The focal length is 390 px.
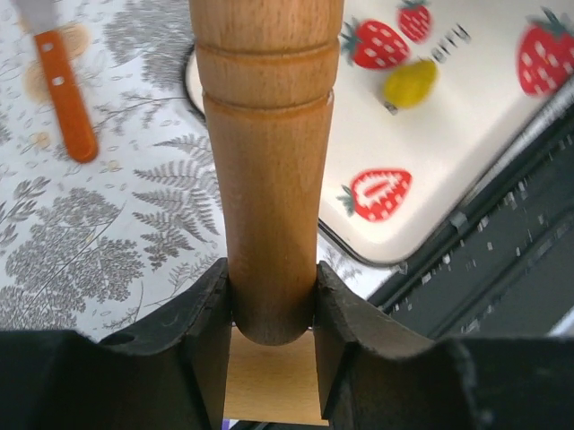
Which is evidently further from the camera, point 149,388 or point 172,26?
point 172,26

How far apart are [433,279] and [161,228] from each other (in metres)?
0.249

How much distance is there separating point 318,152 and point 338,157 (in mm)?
270

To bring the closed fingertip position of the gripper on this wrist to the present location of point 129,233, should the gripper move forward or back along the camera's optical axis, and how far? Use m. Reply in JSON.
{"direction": "forward", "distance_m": 0.184}

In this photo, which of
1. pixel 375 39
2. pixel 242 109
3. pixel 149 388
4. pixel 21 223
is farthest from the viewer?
pixel 375 39

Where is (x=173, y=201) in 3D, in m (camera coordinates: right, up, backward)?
(-0.100, 0.012, -0.337)

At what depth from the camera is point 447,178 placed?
359mm

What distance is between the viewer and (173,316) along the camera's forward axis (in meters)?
0.087

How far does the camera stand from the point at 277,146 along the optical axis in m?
0.078

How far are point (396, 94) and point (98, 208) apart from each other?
0.278 meters

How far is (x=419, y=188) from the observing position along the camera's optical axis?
0.356 metres

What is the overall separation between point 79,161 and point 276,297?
0.283m

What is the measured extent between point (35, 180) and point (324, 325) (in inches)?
12.53

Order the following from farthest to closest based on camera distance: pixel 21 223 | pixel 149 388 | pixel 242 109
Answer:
pixel 21 223 > pixel 242 109 > pixel 149 388

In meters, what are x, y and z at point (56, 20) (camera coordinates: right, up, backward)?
(-0.203, 0.171, -0.332)

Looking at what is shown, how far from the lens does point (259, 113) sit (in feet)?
0.239

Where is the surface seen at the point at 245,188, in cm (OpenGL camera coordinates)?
(-0.9, 0.6, -8.6)

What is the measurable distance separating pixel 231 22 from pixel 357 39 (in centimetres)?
32.6

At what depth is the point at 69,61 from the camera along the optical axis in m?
0.329

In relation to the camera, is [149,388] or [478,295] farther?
[478,295]

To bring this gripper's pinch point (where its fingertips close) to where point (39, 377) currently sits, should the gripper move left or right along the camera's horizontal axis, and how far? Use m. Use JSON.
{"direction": "left", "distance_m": 0.017}

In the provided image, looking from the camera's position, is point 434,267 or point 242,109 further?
point 434,267

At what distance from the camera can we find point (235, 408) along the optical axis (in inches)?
6.18

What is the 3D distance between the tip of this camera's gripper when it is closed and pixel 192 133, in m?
0.226

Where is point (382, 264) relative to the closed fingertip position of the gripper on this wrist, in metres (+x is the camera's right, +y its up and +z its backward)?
(0.092, -0.025, -0.202)

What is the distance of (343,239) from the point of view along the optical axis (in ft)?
1.144

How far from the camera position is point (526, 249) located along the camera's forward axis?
0.363 metres
